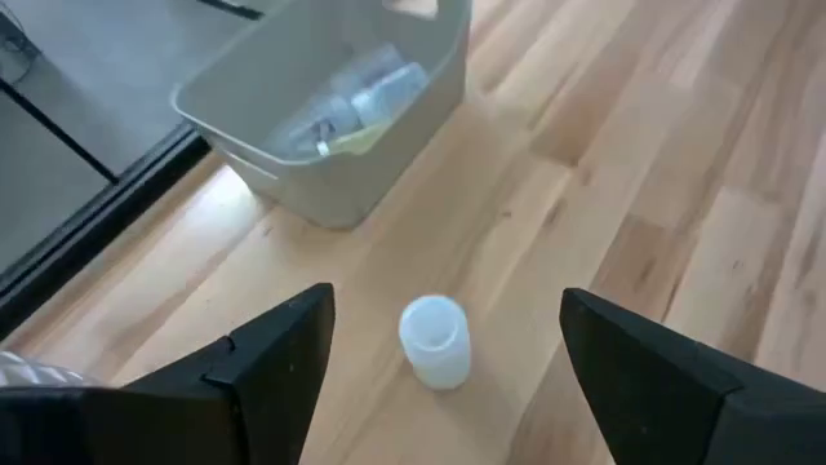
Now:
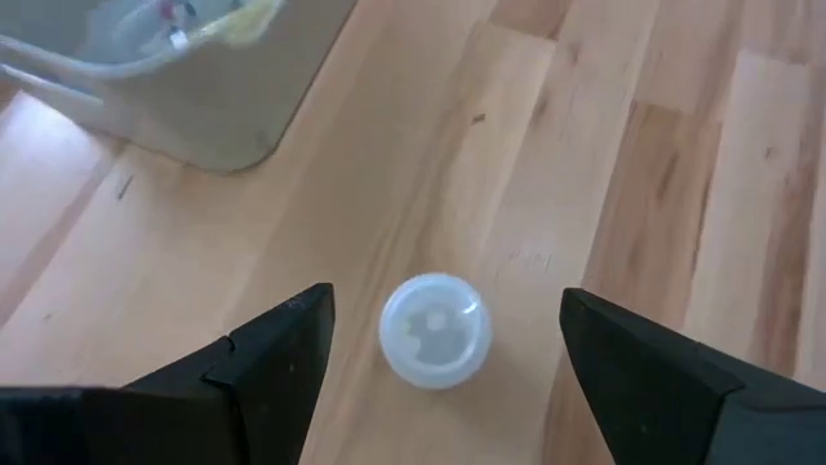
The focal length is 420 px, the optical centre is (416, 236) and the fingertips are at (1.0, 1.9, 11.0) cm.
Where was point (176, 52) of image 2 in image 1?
[321, 155]
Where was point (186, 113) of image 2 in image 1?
[319, 189]
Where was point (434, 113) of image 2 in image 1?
[475, 208]
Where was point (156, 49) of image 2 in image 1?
[308, 150]
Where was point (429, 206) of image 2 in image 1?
[460, 270]
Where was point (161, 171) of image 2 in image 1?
[293, 223]
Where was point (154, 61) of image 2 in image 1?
[309, 159]
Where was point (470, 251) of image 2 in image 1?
[482, 308]
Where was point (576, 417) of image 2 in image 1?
[540, 430]
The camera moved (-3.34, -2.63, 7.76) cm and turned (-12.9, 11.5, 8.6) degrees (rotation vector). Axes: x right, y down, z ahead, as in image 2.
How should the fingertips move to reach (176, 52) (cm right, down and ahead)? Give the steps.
Match in image 1: (321, 155)
Lens distortion: small, but there's too little parallax to triangulate reliably
Depth by eye ≈ 12.1 cm
Right of the camera = (x - centre x) × depth / focal length = (176 - 416) × 12.1 / 420 = -6.9 cm
Down from the camera = (y - centre y) × depth / focal length = (52 - 236) × 12.1 / 420 = -5.3 cm
Offset = (right, down, depth) - fingertips = (-6.9, -5.3, 12.1) - (1.0, 1.9, 11.0) = (-7.9, -7.2, 1.1) cm
If I closed now, would that point be between the fingertips? no
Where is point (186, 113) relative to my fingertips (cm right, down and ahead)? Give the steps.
Match in image 1: (319, 189)
Lens distortion: small, but there's too little parallax to triangulate reliably
Depth by eye ≈ 14.3 cm
Right of the camera = (x - centre x) × depth / focal length = (186 - 416) × 14.3 / 420 = -7.8 cm
Down from the camera = (y - centre y) × depth / focal length = (113 - 236) × 14.3 / 420 = -4.2 cm
Offset = (right, down, depth) - fingertips = (-7.8, -4.2, 14.3) - (1.0, 1.9, 11.0) = (-8.8, -6.1, 3.3) cm
If I closed now, would that point be between the fingertips? no
